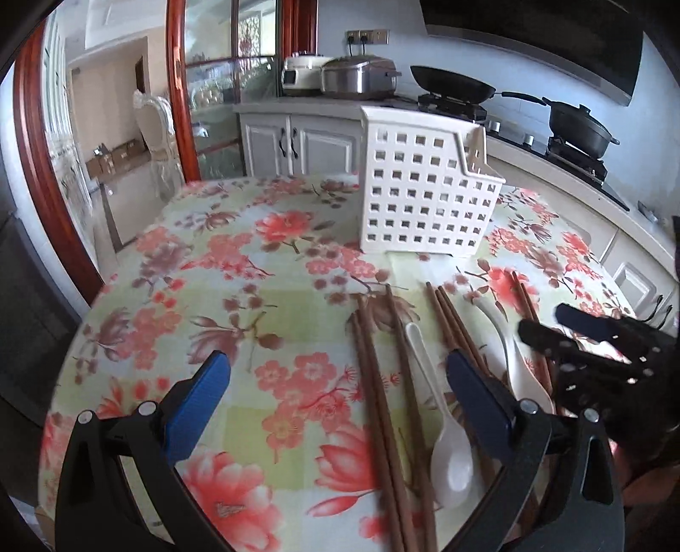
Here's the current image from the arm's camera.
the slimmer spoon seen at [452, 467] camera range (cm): 11.8
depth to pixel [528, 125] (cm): 74.5
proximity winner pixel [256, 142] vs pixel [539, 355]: pixel [539, 355]
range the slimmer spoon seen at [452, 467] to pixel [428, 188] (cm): 23.1
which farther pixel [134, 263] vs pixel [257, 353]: pixel [134, 263]
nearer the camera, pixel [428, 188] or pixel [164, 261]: pixel [428, 188]
